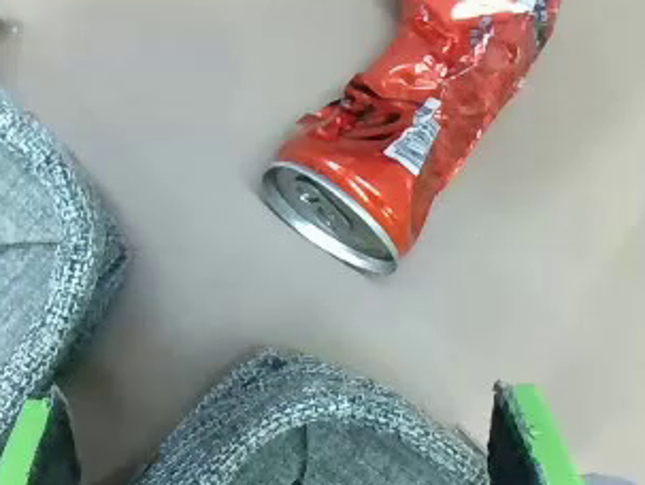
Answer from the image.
Input: From where this photo was taken, how far away is the point at <367, 147>?
Output: around 227 mm
Input: Give the depth of the point at <537, 41> relative to the camera.
Output: around 248 mm
Input: Which of the point at <26, 47> and the point at <552, 173> is at the front, depth-wise?
Output: the point at <26, 47>
Input: Depth order question: does the point at <501, 473> come after the point at <433, 103> going away from the camera? Reply YES or NO.
Output: NO
